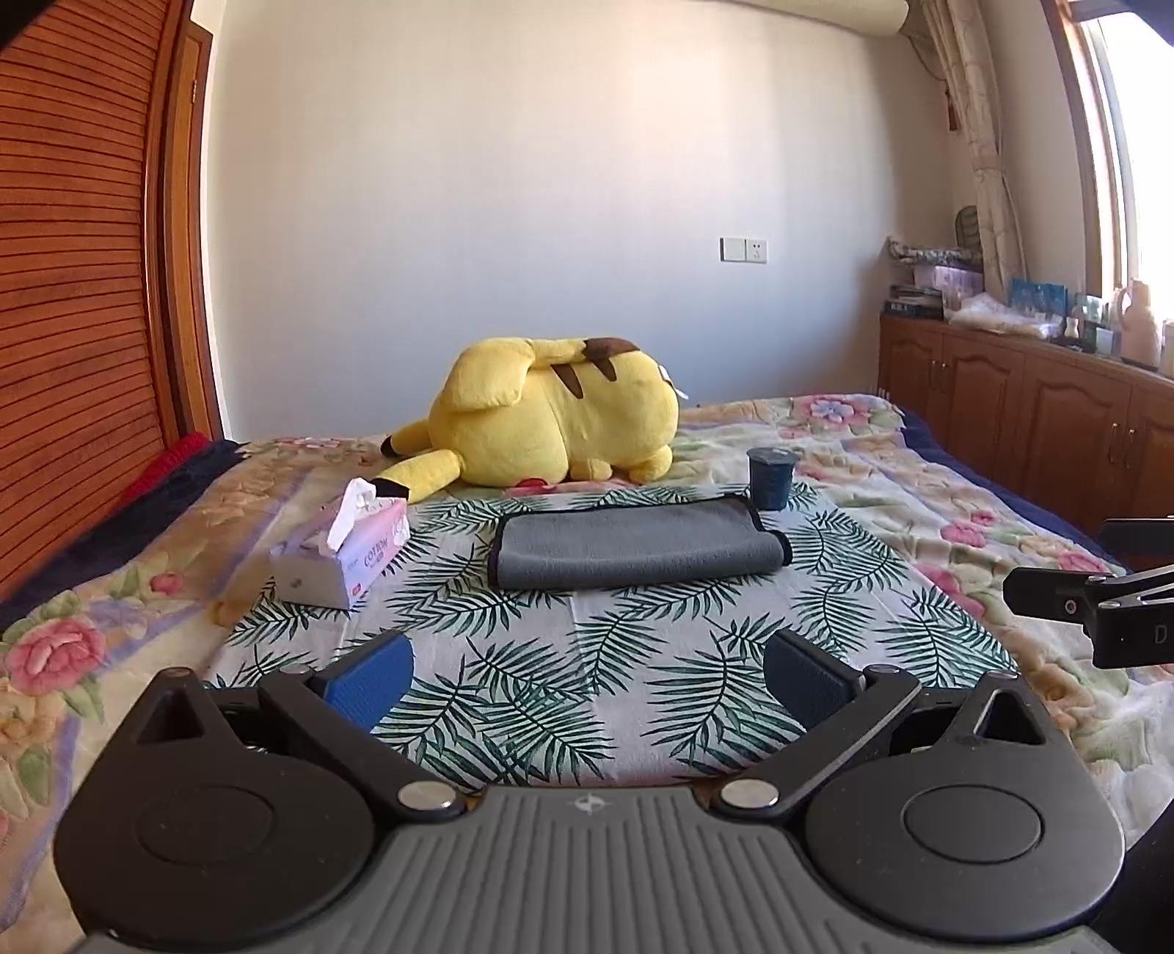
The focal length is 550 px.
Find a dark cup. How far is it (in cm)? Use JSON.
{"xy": [771, 478], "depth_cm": 64.9}
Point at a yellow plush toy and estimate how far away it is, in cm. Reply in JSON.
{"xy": [558, 423], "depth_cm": 80.7}
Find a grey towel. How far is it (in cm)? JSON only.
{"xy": [635, 547], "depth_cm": 56.1}
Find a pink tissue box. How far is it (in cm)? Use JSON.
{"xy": [342, 555], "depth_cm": 45.3}
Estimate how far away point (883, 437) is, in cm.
98.5
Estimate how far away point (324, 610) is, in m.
0.464
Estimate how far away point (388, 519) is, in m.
0.544
